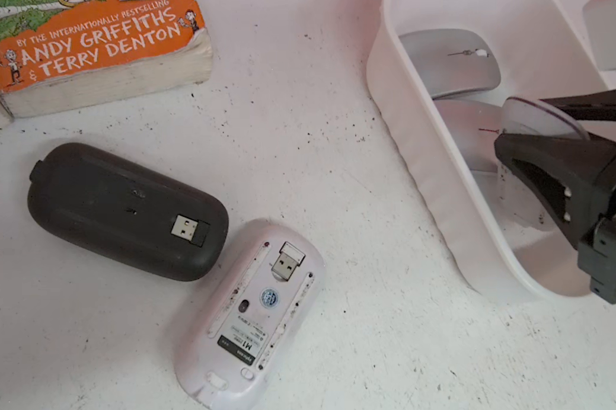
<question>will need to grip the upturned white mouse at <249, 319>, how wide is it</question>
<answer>Around 2.1 inches, I'd say.</answer>
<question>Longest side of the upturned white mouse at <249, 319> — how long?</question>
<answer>4.3 inches or so.</answer>
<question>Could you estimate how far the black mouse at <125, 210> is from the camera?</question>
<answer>I'd say 9.1 inches.</answer>
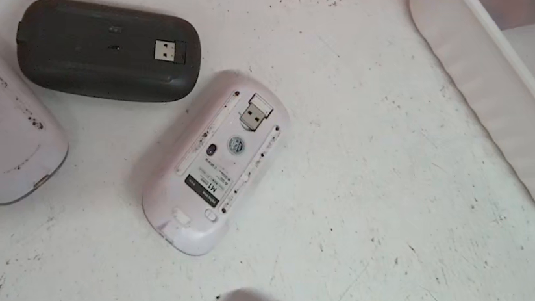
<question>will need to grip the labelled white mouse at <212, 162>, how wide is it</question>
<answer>Around 2.0 inches, I'd say.</answer>
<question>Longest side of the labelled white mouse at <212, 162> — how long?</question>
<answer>4.2 inches or so.</answer>
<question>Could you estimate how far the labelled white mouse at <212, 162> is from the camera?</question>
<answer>I'd say 10.3 inches.</answer>
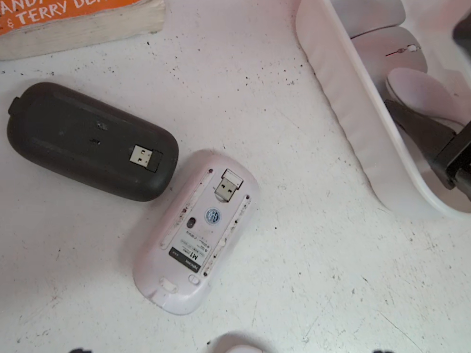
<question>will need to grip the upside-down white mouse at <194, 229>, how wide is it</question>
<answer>Around 2.1 inches, I'd say.</answer>
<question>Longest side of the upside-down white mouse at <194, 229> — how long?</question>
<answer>4.3 inches or so.</answer>
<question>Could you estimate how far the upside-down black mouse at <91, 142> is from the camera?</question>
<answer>I'd say 8.6 inches.</answer>
